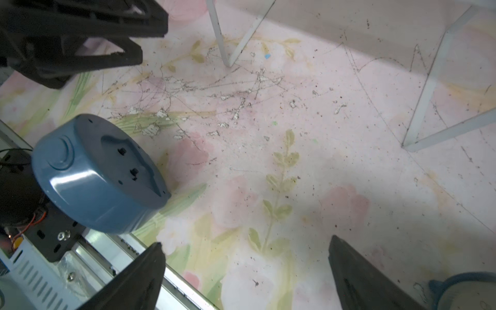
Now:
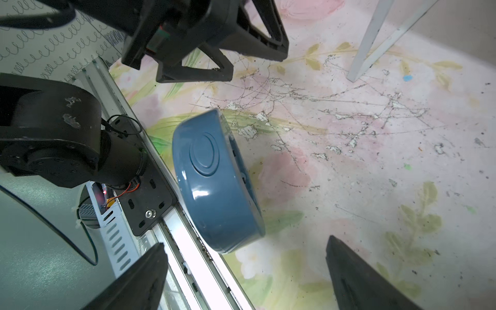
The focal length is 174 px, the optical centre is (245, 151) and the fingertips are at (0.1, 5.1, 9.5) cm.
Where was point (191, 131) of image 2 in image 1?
[46, 137]
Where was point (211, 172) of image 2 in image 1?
[68, 165]
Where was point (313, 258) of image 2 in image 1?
[219, 215]
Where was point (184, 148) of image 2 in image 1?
[39, 153]
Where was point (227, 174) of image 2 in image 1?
[83, 162]
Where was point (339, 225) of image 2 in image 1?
[234, 183]
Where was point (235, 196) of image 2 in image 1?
[96, 180]
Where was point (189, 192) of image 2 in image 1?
[54, 191]
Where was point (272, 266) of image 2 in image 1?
[188, 235]
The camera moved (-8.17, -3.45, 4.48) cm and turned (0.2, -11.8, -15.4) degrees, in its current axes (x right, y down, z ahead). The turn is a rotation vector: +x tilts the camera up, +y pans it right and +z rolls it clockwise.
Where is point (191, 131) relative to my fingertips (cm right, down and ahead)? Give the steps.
Same point in image 1: (46, 137)
Lens distortion: small
Without the rotation = (46, 137) rotated by (-0.2, 11.8, 15.4) degrees = (122, 101)
Disparity in x = 122 - 191 = -69 px
Pixels from centre = 122 - 245 = -123 px
Depth = (focal length * move right - pixels from centre * move ahead) / disparity = (174 * (-8.17) - (-123) * 4.48) / (-69) = (-1421.58 - (-551.04)) / (-69) = -870.54 / (-69) = 12.6 cm
Right of the camera = (x - centre x) * depth / focal length = (191 - 245) * 12.6 / 174 = -3.9 cm
Down from the camera = (y - centre y) * depth / focal length = (131 - 151) * 12.6 / 174 = -1.4 cm
Offset = (right, down, depth) - fingertips = (-3.9, -1.4, 12.6) - (0.1, 5.1, 9.5) = (-4.0, -6.5, 3.1) cm
Is that point where the fingertips would close? no
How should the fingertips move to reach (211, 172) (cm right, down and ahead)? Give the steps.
Same point in image 1: (68, 165)
Lens distortion: small
Without the rotation = (68, 165) rotated by (-0.2, 11.8, 15.4) degrees = (131, 128)
Disparity in x = 131 - 211 = -80 px
Pixels from centre = 131 - 245 = -114 px
Depth = (focal length * move right - pixels from centre * move ahead) / disparity = (174 * (-8.17) - (-114) * 4.48) / (-80) = (-1421.58 - (-510.72)) / (-80) = -910.86 / (-80) = 11.4 cm
Right of the camera ≈ -2.2 cm
Down from the camera ≈ 1.2 cm
Offset = (right, down, depth) - fingertips = (-2.2, 1.2, 11.4) - (0.1, 5.1, 9.5) = (-2.3, -3.9, 1.9) cm
Is that point where the fingertips would close? no
